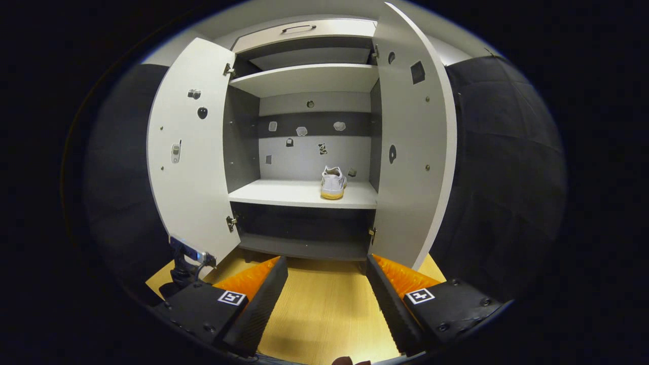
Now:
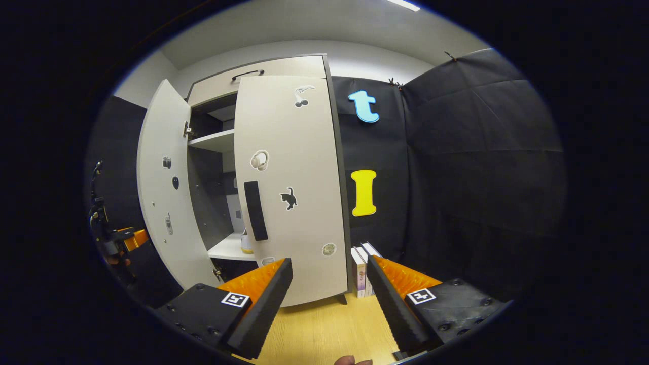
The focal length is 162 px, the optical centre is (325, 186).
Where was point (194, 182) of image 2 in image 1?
[229, 118]
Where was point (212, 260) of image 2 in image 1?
[231, 205]
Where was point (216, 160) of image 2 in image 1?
[253, 103]
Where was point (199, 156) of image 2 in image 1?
[237, 95]
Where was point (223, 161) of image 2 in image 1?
[260, 106]
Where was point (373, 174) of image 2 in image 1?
hidden
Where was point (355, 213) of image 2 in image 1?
hidden
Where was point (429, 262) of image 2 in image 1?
[449, 245]
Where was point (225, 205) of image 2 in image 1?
[256, 148]
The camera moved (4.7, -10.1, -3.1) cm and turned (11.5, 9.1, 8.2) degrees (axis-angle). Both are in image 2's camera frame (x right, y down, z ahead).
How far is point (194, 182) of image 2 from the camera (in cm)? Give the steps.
Same point in image 1: (229, 118)
Lens distortion: too large to triangulate
Depth ≈ 43.1 cm
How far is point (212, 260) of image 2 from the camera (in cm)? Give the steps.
Same point in image 1: (231, 205)
Lens distortion: too large to triangulate
Depth ≈ 42.2 cm
